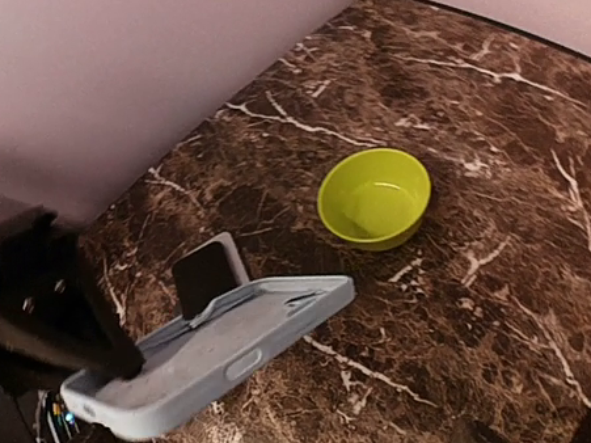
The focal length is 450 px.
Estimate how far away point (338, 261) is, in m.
0.47
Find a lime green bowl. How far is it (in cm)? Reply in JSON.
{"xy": [375, 195], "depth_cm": 47.5}
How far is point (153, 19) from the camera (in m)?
0.61
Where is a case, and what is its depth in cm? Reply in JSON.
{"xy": [199, 357], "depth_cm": 19.0}
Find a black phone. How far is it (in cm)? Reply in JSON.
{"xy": [203, 274], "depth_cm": 50.9}
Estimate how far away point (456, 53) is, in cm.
57.0
